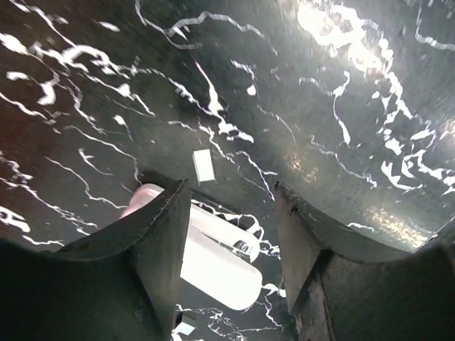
How long is a straight line from the fingertips to the tiny white chip at (202, 156)?
(A) 18.4cm
(B) 8.5cm
(C) 40.0cm
(D) 86.9cm
-> B
